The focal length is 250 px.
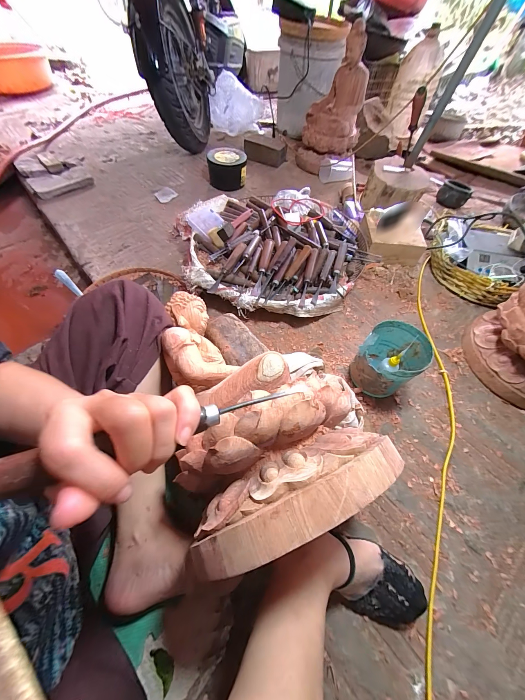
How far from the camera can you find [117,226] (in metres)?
0.836

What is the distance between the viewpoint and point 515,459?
0.460 m

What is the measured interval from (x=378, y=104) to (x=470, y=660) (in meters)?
1.763

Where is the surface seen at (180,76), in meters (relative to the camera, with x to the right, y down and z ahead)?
(-0.321, -1.067, 0.970)

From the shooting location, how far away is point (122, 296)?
1.115 ft

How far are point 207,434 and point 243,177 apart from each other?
102.3 centimetres

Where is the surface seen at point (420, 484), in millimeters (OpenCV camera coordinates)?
(274, 233, 433)

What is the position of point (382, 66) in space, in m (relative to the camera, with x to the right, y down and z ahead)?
(0.610, -1.445, 1.271)

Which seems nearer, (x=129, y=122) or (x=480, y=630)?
(x=480, y=630)

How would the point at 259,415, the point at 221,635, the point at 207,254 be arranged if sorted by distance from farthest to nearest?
the point at 207,254 > the point at 221,635 > the point at 259,415

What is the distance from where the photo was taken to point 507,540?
15.52 inches

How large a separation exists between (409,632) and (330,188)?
123.0cm

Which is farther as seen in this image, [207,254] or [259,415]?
[207,254]

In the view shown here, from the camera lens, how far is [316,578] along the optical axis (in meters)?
0.272

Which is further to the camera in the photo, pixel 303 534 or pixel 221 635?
pixel 221 635

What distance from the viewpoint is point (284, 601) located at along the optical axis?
247 mm

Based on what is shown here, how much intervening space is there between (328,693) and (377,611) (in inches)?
4.11

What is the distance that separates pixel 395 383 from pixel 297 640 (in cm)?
36.4

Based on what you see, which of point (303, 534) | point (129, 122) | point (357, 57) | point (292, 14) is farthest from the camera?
point (129, 122)

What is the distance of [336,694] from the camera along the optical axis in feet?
0.990

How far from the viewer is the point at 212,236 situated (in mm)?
675

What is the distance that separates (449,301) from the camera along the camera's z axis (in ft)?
2.194

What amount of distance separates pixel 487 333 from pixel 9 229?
1.539 meters
